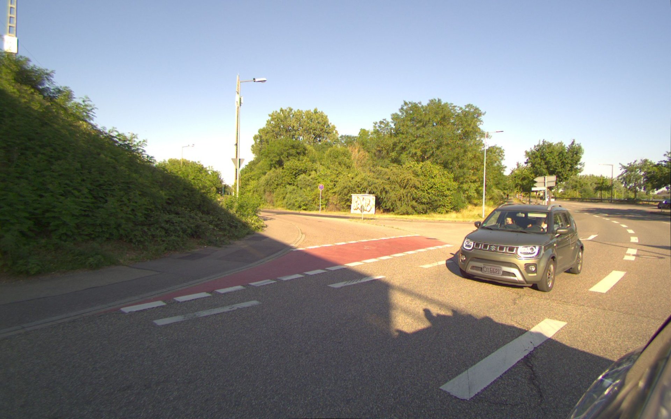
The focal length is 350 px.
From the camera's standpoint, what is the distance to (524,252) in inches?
247

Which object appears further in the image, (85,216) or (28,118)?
(28,118)

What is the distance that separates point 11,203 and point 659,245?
19623 mm

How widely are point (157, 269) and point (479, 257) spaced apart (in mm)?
6617

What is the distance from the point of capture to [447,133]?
137 feet

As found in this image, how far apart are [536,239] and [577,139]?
122ft

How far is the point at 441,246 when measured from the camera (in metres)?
11.9

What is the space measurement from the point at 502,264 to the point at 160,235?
27.3 ft

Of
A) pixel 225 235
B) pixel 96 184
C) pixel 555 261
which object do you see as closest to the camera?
pixel 555 261

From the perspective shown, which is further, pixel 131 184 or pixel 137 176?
pixel 131 184

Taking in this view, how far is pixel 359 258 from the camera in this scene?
9195mm

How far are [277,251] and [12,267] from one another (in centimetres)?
580

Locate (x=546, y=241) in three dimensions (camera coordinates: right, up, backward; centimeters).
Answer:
(391, -63, -630)

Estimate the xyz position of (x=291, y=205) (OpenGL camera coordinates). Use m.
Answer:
(-4.75, -0.03, -41.39)

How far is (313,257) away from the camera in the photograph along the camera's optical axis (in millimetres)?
9431

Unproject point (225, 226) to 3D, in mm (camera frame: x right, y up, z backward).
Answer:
(-3848, -741, -12601)

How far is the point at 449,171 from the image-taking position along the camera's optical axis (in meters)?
41.9

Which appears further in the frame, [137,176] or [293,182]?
[293,182]

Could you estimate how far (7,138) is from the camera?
9316 mm

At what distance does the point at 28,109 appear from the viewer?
9.66m

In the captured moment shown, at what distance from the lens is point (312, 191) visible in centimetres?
4248

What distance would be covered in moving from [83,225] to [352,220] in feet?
58.9

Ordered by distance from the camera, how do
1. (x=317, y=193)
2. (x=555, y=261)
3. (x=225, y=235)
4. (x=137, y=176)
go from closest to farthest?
(x=555, y=261) → (x=137, y=176) → (x=225, y=235) → (x=317, y=193)
